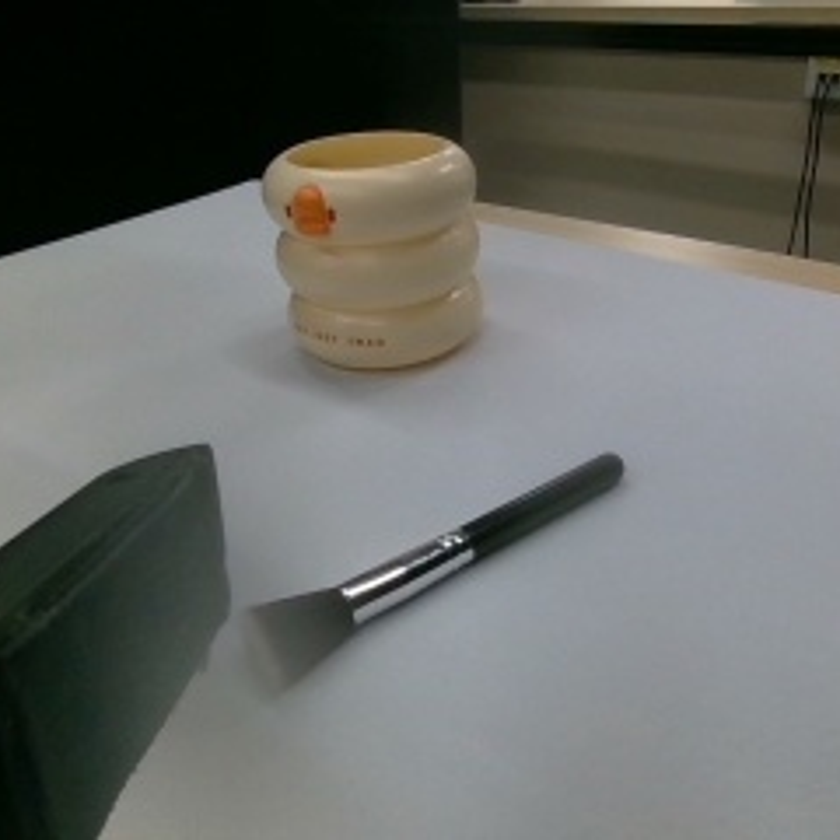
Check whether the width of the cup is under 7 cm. No
